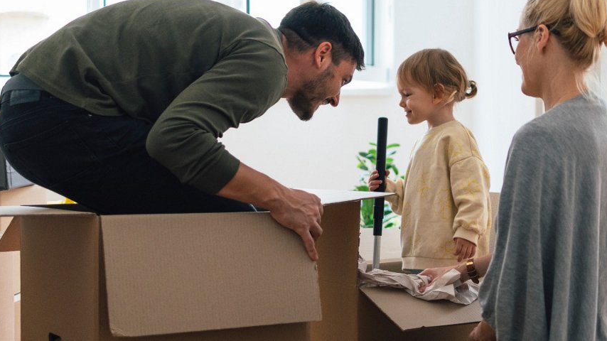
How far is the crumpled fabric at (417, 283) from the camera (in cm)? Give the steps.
Edge pixels: (358, 275), (478, 290)
True size ≈ 24.7 cm
Apparent size = √((478 − 358)² + (290 − 275)²) = 121 px
Focal length ≈ 690 px
Depth = focal length × true size ÷ apparent size = 690 × 24.7 ÷ 121 = 140.9 cm
